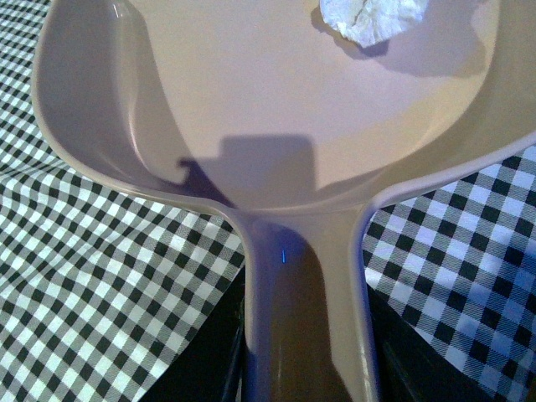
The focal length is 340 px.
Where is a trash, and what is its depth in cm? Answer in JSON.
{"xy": [373, 17], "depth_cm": 15.6}
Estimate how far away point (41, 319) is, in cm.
26.8
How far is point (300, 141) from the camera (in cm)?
16.0
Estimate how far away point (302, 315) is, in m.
0.08
